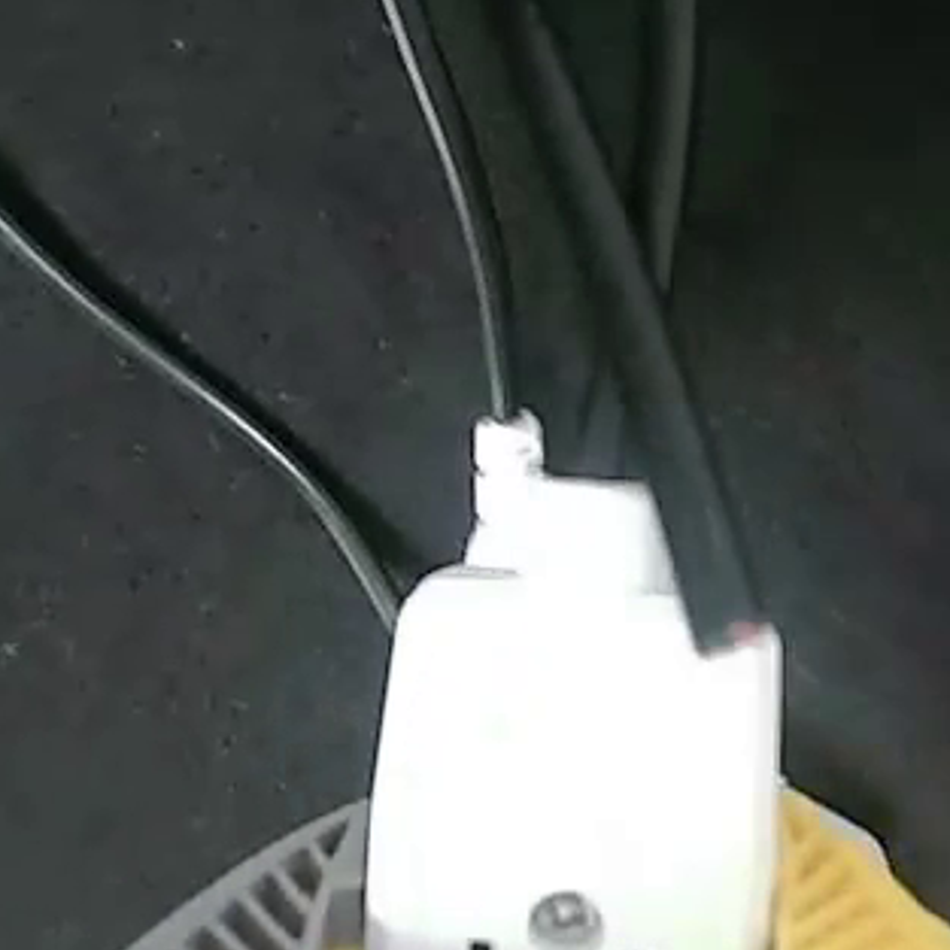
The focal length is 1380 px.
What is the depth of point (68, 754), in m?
0.237
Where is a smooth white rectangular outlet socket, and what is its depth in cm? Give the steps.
Position in the image: (572, 845)
Edges: (367, 882), (766, 919)
Apparent span = sqrt((766 - 367)^2 + (919 - 882)^2) = 401 px
Actual span ≈ 3.4 cm
Depth = focal length * actual span / apparent span = 1380 * 3.4 / 401 = 11.7 cm
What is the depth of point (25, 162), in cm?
21.0
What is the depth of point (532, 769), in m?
0.118
